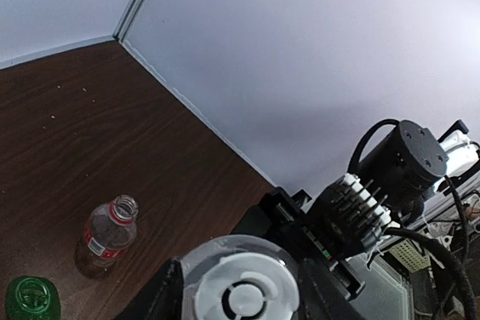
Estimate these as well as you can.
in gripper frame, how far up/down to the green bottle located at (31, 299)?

Down 124 millimeters.

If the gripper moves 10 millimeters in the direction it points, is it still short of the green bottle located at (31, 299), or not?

Yes.

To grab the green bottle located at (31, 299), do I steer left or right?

Left.

